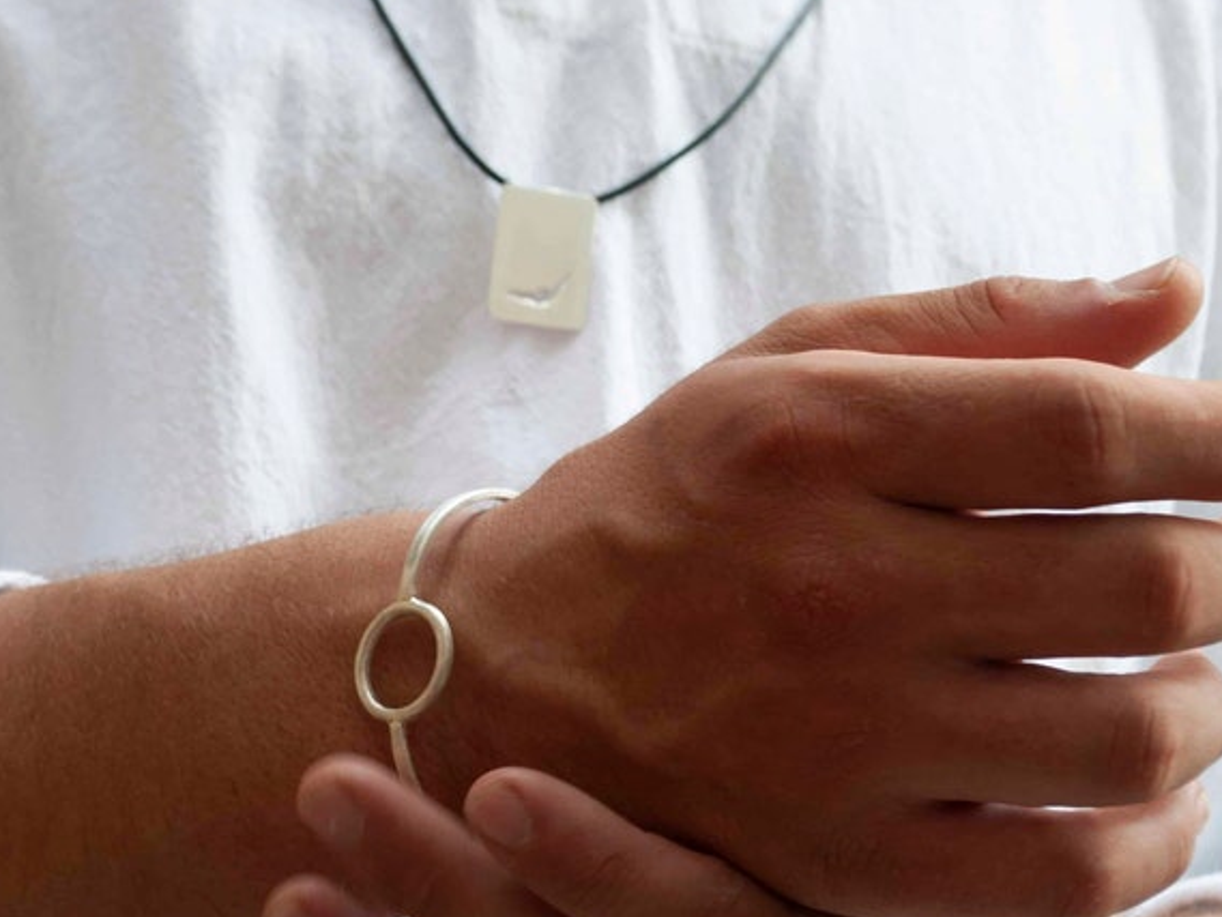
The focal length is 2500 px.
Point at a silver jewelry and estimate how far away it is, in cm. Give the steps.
Pixel: (432, 623)
Edge pixels: (394, 765), (454, 497)
Size in pixels = sqrt((454 - 394)**2 + (765 - 497)**2) = 275 px
Actual size ~ 5.0 cm
Distance from the camera = focal length * actual size / size in pixels = 2500 * 5.0 / 275 = 45.5 cm
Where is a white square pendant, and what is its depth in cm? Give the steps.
Pixel: (542, 258)
Edge pixels: (537, 325), (546, 190)
Size in pixels = sqrt((546 - 537)**2 + (325 - 190)**2) = 135 px
Actual size ~ 3.1 cm
Distance from the camera = focal length * actual size / size in pixels = 2500 * 3.1 / 135 = 57.4 cm
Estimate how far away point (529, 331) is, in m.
0.58
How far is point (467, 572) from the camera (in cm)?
45.7
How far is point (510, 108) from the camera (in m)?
0.59
